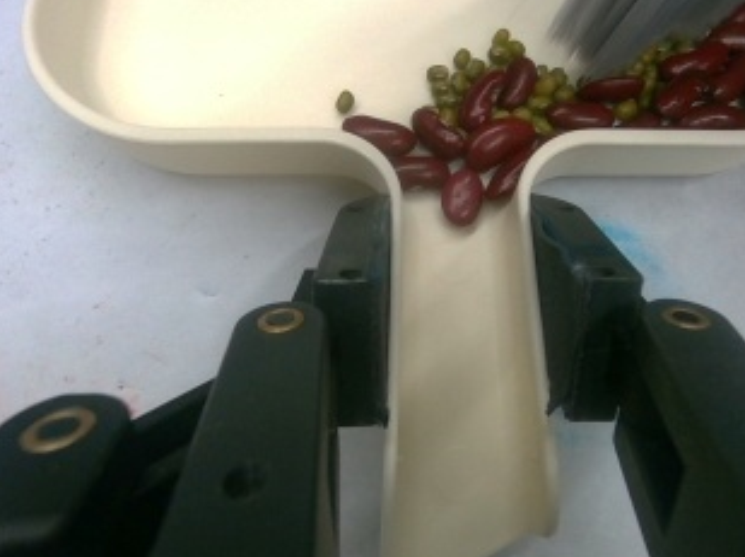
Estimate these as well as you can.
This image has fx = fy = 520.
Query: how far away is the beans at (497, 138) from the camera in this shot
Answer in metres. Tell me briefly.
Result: Around 0.10 m.
